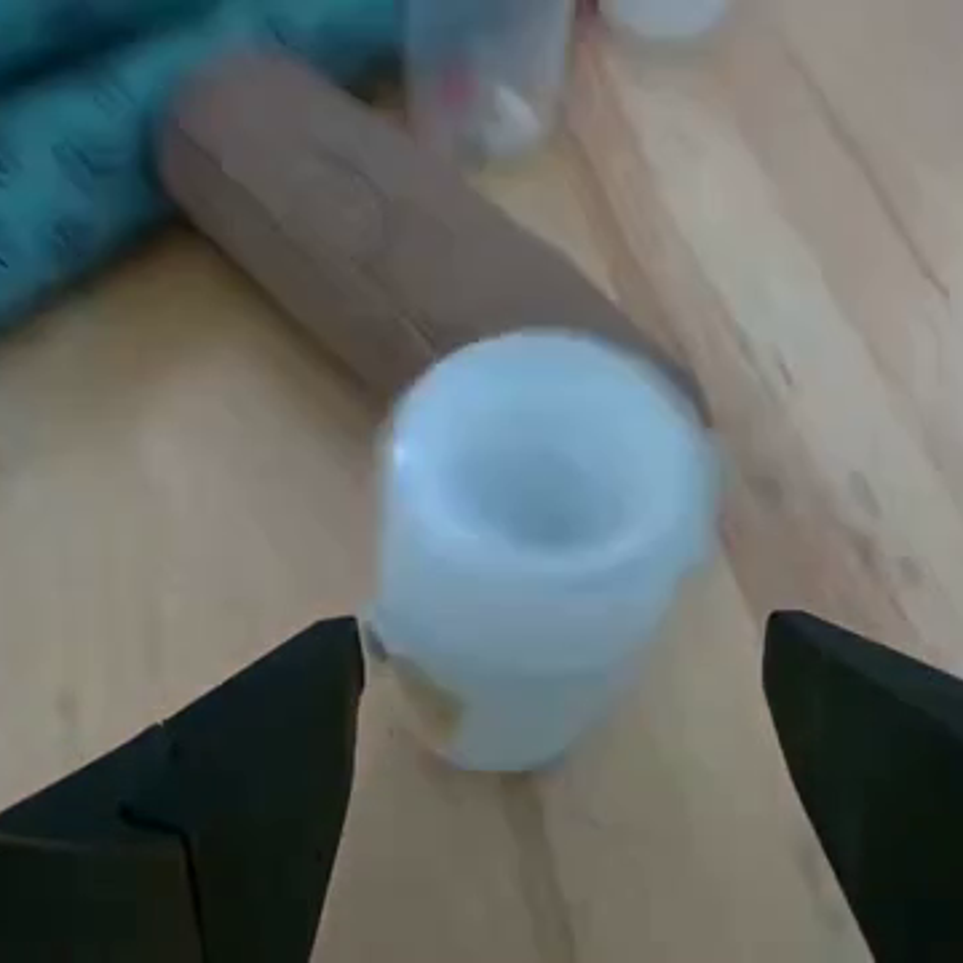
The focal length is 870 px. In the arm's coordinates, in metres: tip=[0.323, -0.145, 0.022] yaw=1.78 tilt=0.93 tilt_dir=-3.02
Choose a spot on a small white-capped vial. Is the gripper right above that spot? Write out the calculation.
Small white-capped vial: at (536, 536)
Spot straight below the gripper: (565, 641)
Gap right in the picture ≈ -0.008 m
Gap up in the picture ≈ 0.000 m
Picture right, in the arm's axes = (cos(yaw), sin(yaw)) = (cos(1.78), sin(1.78)) = (-0.208, 0.978)
Picture up, in the arm's axes = (-sin(yaw), cos(yaw)) = (-0.978, -0.208)
Move = gap right * picture right + gap up * picture up = -0.008 * (-0.208, 0.978) + 0.000 * (-0.978, -0.208) = (0.002, -0.008) m
New position = tip + move = (0.323, -0.145) + (0.002, -0.008) = (0.325, -0.153) m
Length of the move = sqrt(0.002^2 + (-0.008)^2) = 0.008 m
Lined up (within 0.02 m)? 0.008 < 0.02, so yes
